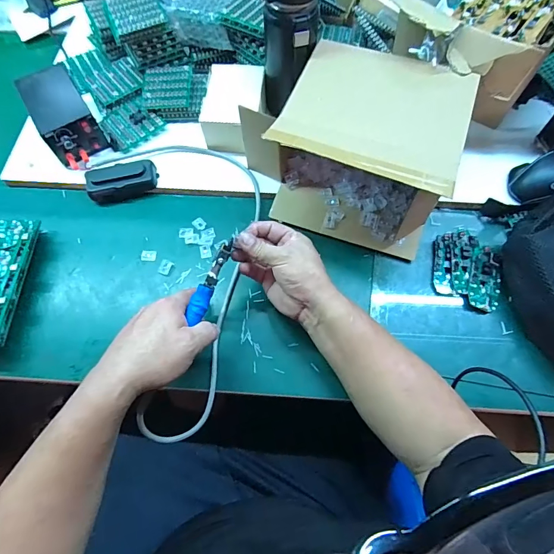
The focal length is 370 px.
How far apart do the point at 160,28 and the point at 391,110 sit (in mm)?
426

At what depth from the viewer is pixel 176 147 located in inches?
24.61

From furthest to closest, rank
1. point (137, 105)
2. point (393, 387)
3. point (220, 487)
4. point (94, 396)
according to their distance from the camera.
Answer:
point (137, 105), point (220, 487), point (393, 387), point (94, 396)

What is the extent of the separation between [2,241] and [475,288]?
66.3cm

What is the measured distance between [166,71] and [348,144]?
15.18 inches

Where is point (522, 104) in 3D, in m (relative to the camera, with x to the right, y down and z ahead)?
(0.418, -0.293, 0.637)

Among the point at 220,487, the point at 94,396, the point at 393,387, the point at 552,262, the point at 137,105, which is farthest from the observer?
the point at 137,105

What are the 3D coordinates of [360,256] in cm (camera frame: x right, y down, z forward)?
(12.2, -2.9, 54.5)

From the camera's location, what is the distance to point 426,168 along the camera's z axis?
432mm

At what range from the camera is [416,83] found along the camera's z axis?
1.635 ft

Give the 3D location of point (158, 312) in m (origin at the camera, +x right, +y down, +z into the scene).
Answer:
(-0.125, 0.037, 0.395)

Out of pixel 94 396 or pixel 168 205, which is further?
pixel 168 205

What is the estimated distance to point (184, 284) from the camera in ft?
1.770

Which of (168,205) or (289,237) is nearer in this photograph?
(289,237)

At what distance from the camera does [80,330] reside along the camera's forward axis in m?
0.520

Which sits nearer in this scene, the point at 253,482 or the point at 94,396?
the point at 94,396

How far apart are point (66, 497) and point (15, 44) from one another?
1.014 meters

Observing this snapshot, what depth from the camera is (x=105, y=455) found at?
0.363 meters

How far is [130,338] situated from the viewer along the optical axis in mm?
381

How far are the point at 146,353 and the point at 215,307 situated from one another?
0.563ft

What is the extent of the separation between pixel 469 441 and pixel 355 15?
70.4 centimetres

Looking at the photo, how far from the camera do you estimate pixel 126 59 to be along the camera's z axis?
676mm

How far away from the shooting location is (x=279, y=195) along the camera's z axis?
0.579 m
